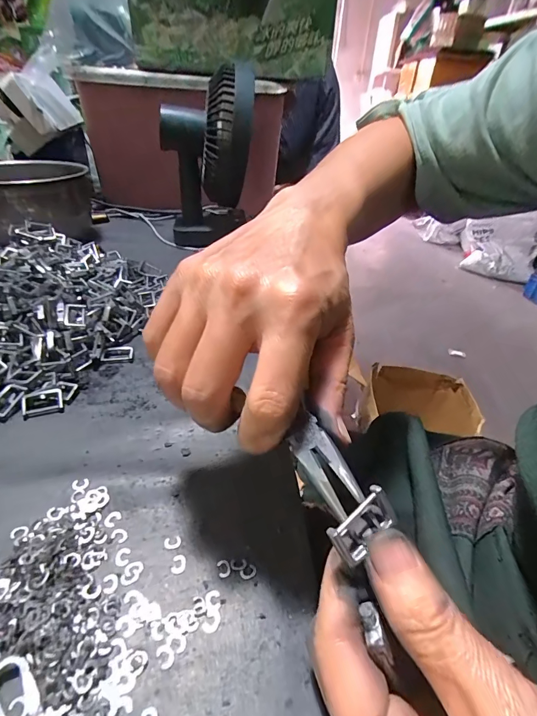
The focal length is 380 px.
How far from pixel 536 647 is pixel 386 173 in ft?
1.037

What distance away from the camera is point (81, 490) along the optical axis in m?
0.215

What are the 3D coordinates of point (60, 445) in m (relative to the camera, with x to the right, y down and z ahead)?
(-0.133, 0.056, 0.246)

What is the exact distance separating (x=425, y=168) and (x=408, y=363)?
2.107m

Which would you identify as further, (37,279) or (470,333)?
(470,333)

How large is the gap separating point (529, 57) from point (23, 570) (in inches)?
16.00

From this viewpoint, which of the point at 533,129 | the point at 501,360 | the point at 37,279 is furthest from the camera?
the point at 501,360

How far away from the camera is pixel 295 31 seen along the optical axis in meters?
0.555

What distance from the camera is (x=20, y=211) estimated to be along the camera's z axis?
47.7cm

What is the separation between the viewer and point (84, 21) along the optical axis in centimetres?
49.1

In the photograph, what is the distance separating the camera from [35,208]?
0.483 meters

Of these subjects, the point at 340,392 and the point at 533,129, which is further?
the point at 533,129

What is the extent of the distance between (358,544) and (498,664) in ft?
0.156

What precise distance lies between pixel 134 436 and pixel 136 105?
599 millimetres

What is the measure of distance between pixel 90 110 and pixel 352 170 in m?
0.547

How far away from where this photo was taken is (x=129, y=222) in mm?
629

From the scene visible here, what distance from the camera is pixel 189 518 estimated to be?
210 mm

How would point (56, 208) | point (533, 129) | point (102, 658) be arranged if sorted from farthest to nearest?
point (56, 208), point (533, 129), point (102, 658)

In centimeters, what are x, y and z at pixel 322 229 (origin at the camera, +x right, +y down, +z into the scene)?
(2.8, -6.6, 19.9)

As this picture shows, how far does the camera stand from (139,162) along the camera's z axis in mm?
805

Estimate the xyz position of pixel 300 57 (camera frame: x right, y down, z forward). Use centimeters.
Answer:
(4.7, -44.3, 56.8)

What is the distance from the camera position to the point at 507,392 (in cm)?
206.3

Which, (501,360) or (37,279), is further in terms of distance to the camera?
(501,360)
